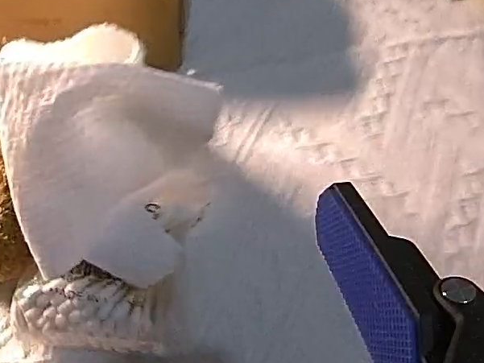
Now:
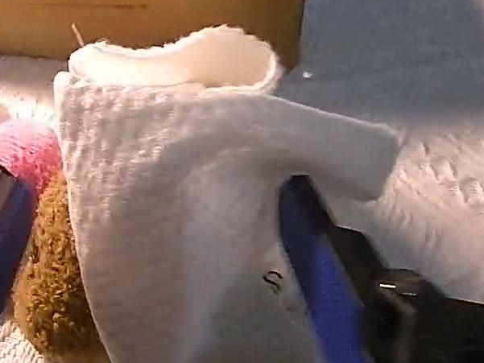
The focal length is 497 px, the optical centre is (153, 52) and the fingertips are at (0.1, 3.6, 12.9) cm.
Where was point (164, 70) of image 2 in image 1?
[61, 52]
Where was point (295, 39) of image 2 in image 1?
[178, 44]
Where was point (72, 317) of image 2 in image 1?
[5, 233]
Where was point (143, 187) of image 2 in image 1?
[46, 120]
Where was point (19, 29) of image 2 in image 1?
out of view
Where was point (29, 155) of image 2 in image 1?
out of view
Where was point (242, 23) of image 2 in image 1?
[120, 23]
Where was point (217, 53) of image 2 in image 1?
[101, 42]
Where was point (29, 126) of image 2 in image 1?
out of view
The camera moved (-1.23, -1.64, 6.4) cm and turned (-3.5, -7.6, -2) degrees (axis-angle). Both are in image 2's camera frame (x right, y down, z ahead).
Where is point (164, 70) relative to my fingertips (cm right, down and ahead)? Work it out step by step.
Same point in image 1: (61, 52)
Lens distortion: small
With the camera's turn undone = (61, 52) rotated by (3.5, 7.6, 2) degrees = (128, 20)
Shift in y = 20 − 70 = -50 px
Pixels from centre = 20 − 52 = -32 px
Depth = (focal length × move down − pixels from centre × move ahead) / shift = (497 × (-1.64) − (-32) × 6.4) / (-50) = (-815.08 − (-204.8)) / (-50) = -610.28 / (-50) = 12.2 cm
Right of the camera = (x − centre x) × depth / focal length = (164 − 153) × 12.2 / 497 = 0.3 cm
Down from the camera = (y − centre y) × depth / focal length = (70 − 52) × 12.2 / 497 = 0.4 cm
Offset = (right, down, depth) − fingertips = (0.3, 0.4, 12.2) − (0.1, 3.6, 12.9) = (0.2, -3.2, -0.7) cm
Between the fingers? no
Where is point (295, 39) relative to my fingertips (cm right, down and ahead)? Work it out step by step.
Same point in image 1: (178, 44)
Lens distortion: too large to triangulate
Depth by eye ≈ 22.4 cm
Right of the camera ≈ 6.6 cm
Down from the camera ≈ -0.6 cm
Offset = (right, down, depth) − fingertips = (6.6, -0.6, 22.4) − (0.1, 3.6, 12.9) = (6.5, -4.2, 9.5) cm
Between the fingers? no
